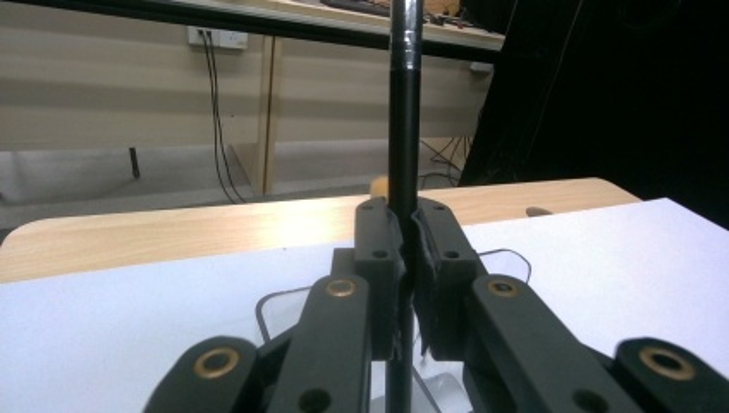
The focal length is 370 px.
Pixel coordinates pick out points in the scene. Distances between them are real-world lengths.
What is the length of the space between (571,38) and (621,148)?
0.42m

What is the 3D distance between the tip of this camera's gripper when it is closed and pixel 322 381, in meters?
0.07

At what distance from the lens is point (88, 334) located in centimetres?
21.2

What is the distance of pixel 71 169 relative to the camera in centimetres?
144.7

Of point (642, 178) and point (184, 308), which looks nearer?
point (184, 308)

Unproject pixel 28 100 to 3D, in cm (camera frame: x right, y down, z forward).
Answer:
(-93.5, -29.3, 102.7)

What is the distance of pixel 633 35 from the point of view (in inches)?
48.37

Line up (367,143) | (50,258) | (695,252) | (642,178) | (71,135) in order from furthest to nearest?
(367,143) > (642,178) > (71,135) > (695,252) > (50,258)

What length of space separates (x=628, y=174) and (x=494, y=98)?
1.735 feet

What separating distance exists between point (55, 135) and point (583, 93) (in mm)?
1756

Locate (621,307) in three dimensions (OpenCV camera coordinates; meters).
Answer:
(0.230, 0.090, 0.332)

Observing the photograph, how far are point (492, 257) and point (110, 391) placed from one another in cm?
30.5

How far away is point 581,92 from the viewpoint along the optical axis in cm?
136.0

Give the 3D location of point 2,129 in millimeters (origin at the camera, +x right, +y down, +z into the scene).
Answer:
(-1012, -213, 1035)

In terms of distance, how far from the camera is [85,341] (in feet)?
0.69

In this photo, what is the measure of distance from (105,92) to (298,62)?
0.61 metres

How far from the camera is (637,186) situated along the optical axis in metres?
1.26

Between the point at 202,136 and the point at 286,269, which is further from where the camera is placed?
the point at 202,136

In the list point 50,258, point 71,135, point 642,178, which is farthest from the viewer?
point 642,178

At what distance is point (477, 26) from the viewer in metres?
1.99

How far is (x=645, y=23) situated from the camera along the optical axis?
1203 mm

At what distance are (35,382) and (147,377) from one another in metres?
0.05

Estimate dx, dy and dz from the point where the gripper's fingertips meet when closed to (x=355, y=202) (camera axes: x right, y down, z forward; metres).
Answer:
(-0.021, -0.012, 0.318)

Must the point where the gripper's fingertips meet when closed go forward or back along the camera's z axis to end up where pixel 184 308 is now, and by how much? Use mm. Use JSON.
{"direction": "forward", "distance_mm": 126}

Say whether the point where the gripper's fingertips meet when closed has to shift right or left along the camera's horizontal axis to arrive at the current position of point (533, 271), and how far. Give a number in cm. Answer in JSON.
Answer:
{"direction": "right", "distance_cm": 14.9}

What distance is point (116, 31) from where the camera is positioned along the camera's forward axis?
1.03m

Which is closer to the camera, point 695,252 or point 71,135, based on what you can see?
point 695,252
